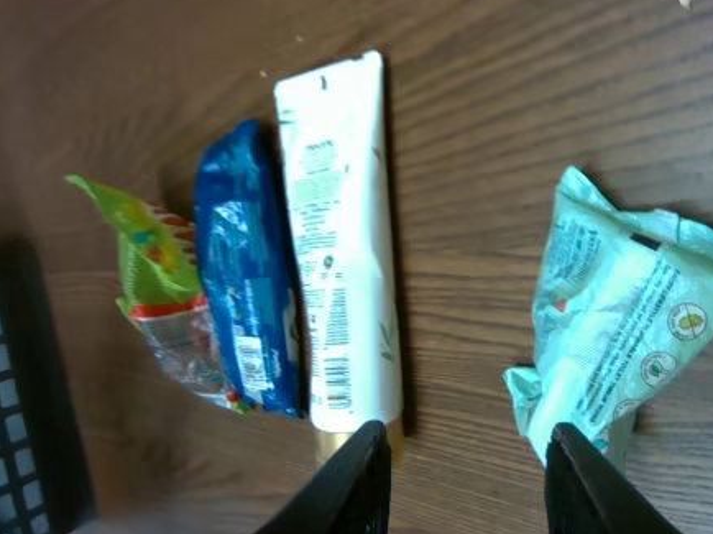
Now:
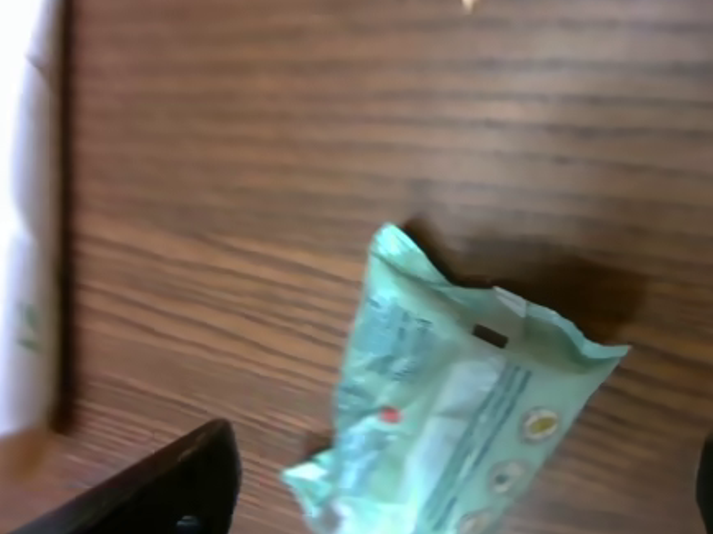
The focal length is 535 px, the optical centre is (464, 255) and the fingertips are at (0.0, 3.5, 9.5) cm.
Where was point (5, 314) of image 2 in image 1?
[372, 332]
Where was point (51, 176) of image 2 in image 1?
[388, 229]
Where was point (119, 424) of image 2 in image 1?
[448, 423]
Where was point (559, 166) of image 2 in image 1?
out of view
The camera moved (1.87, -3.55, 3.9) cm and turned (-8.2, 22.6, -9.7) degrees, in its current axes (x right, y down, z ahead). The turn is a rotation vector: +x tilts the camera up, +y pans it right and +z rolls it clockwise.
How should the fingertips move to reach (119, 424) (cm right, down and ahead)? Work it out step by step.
In image 1: (448, 423)
Lens distortion: small
Without the rotation = (448, 423) rotated by (8.2, -22.6, 9.7) degrees = (203, 330)
Parallax in y = 330 - 424 = -94 px
Pixels from centre = 330 - 255 = 75 px
Depth = (focal length * move down - pixels from centre * move ahead) / parallax = (535 * (-3.55) - 75 * 3.9) / (-94) = (-1899.25 - 292.5) / (-94) = -2191.75 / (-94) = 23.3 cm
Right of the camera: about -15.3 cm
Down from the camera: about 7.5 cm
From the fingertips = (right, down, depth) - fingertips = (-15.3, 7.5, 23.3) - (0.0, 3.5, 9.5) = (-15.3, 4.0, 13.8) cm
Would closing now pinch that exact spot? no
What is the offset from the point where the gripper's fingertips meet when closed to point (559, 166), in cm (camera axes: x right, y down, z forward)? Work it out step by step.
In image 1: out of view, so can't triangulate
Depth: about 16.3 cm
Right of the camera = (x - centre x) * depth / focal length = (559 - 464) * 16.3 / 535 = 2.9 cm
Down from the camera = (y - centre y) * depth / focal length = (166 - 255) * 16.3 / 535 = -2.7 cm
From the fingertips = (right, down, depth) - fingertips = (2.9, -2.7, 16.3) - (0.0, 3.5, 9.5) = (2.9, -6.2, 6.8) cm
Would closing now pinch that exact spot? no
